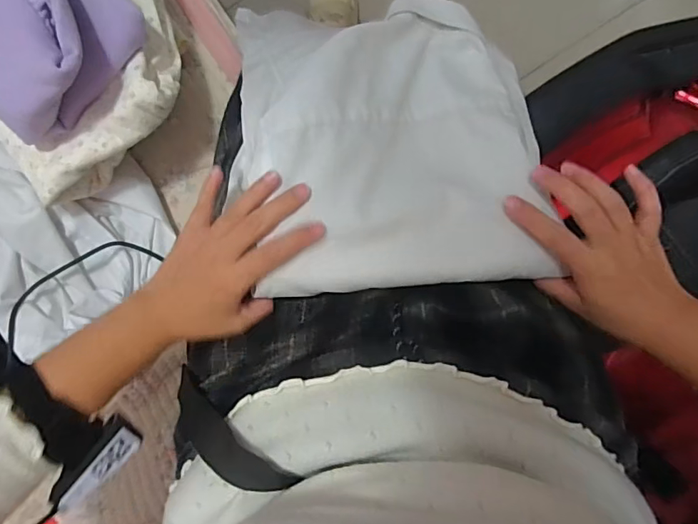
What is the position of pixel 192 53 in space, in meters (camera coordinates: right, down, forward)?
(-0.188, -0.250, 0.532)

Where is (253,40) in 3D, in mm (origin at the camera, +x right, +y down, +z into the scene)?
(-112, -257, 522)

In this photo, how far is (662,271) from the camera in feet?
1.283

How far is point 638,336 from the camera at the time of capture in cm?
39.5

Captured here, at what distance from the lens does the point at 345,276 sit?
36.9 cm

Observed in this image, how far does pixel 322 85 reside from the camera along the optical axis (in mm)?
372

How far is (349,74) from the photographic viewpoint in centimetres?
38.7

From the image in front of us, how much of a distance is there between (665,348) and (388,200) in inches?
8.78

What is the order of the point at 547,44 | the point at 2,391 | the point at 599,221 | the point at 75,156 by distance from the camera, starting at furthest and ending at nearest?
1. the point at 547,44
2. the point at 75,156
3. the point at 599,221
4. the point at 2,391

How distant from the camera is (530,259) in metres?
0.400

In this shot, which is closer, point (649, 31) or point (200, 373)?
point (200, 373)

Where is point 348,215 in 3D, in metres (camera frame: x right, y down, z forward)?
(-0.002, -0.037, 0.365)

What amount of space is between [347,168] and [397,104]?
8.4cm

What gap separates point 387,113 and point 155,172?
29.5cm

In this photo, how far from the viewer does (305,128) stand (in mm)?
365

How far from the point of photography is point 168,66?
0.432 meters

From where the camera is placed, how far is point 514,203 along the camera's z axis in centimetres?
38.5

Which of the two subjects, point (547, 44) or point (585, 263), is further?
point (547, 44)

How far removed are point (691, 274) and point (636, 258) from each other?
20.41 inches

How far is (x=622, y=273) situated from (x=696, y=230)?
0.508 m

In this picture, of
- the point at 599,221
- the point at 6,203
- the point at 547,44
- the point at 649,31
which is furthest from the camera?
the point at 547,44

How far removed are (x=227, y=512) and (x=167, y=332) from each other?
128mm

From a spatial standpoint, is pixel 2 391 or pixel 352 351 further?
pixel 352 351
